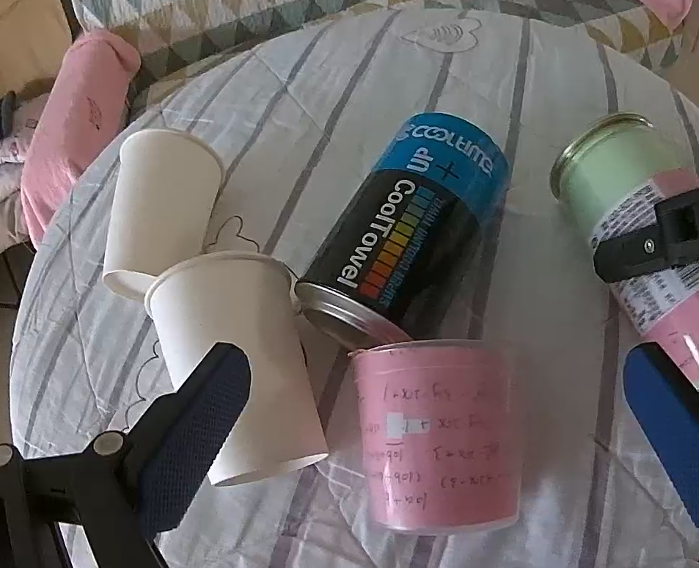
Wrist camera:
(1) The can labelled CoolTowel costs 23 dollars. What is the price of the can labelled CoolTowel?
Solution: 23 dollars
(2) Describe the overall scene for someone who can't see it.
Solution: A gripper is held over a round surface covered with a pale striped cloth, where several cups and cans are standing or lying. Pink fabric and a cover with a triangle pattern are visible in the background.
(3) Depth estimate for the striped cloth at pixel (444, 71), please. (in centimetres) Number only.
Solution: 31.4
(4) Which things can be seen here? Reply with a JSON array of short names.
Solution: ["white cup", "white cup", "black and blue CoolTowel can", "pink cup", "green and pink can", "striped cloth", "gripper fingers"]
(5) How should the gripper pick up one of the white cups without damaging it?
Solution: Close the fingers gently around its sides, because it looks like thin paper that could crush easily.
